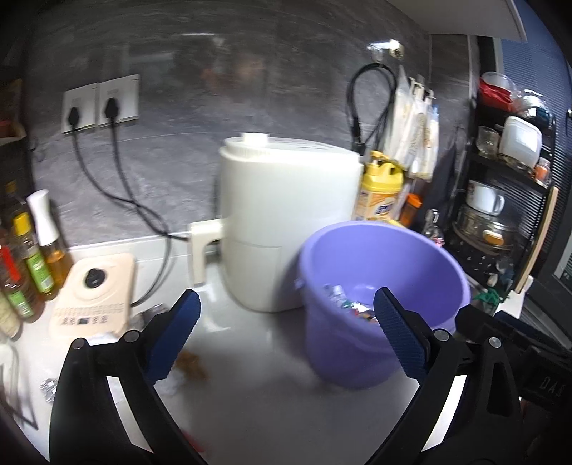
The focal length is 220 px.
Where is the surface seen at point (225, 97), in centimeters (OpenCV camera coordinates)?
(-11.6, -25.4, 35.8)

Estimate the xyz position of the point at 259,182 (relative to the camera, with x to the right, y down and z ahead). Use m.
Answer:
(-0.029, -0.052, 0.242)

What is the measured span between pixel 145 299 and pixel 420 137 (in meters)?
0.77

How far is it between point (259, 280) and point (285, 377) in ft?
0.47

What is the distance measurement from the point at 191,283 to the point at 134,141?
295mm

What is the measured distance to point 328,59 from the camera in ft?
1.28

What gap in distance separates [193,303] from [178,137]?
371 millimetres

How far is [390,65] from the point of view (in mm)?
448

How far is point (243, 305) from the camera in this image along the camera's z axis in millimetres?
355

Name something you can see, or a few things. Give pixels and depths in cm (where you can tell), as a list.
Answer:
- small foil ball [48, 386]
- cream appliance [286, 229]: 27.0 cm
- white worktop [286, 411]: 19.9 cm
- brown scrap [191, 364]: 21.9 cm

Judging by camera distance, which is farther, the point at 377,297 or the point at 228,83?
the point at 228,83

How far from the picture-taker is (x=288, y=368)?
257mm

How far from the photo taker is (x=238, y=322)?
1.055 ft

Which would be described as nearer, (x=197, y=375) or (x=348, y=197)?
(x=197, y=375)

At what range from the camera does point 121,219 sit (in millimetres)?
369

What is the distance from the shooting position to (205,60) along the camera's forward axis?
0.991ft

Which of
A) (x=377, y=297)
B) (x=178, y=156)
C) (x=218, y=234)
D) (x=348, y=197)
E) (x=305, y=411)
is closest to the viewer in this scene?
(x=377, y=297)

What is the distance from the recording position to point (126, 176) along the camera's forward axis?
340 mm
